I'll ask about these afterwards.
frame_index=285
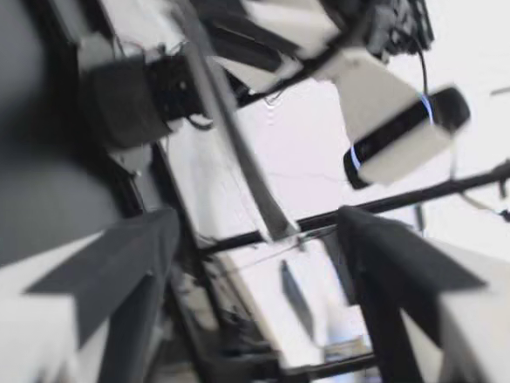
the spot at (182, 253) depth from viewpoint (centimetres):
98.7
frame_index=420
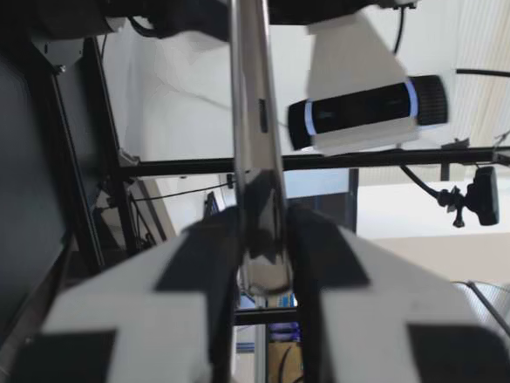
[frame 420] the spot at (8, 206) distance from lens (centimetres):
60.7
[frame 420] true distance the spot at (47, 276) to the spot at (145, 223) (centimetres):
39.6
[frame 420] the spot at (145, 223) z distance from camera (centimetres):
107.8
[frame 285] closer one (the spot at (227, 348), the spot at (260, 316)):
spot at (227, 348)
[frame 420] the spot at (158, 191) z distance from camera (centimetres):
110.6
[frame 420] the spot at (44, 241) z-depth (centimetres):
68.2
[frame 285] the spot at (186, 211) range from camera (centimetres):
101.6
